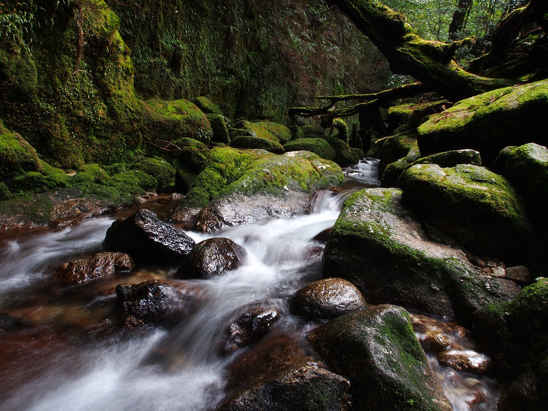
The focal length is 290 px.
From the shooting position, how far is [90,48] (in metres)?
5.63

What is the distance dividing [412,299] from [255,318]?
4.98 feet

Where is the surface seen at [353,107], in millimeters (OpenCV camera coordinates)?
(2716, -3322, 9789)

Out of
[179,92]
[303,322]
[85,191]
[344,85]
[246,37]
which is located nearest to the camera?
[303,322]

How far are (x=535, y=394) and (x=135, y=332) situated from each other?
3014 mm

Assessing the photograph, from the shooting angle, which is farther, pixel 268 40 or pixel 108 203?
pixel 268 40

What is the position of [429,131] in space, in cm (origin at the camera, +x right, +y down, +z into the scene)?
(274, -131, 507)

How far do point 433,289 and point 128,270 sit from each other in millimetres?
3514

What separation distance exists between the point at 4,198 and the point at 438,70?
9.34 m

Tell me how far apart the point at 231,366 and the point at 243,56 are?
40.9ft

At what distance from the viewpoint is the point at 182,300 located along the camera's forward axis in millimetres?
3033

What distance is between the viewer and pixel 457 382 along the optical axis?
2.07m

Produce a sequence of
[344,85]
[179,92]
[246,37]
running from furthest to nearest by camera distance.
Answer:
1. [344,85]
2. [246,37]
3. [179,92]

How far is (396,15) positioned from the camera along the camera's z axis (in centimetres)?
755

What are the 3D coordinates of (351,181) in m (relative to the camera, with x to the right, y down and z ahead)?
(2.40, -0.73, 8.95)

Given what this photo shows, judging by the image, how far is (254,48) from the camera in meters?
12.7

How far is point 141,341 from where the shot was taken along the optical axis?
2648 mm

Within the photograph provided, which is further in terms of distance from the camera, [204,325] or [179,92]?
[179,92]

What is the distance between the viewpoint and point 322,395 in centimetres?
174

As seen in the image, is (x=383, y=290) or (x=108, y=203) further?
(x=108, y=203)

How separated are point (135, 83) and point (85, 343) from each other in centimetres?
755

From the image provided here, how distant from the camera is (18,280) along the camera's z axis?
343 cm

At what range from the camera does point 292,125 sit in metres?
14.9
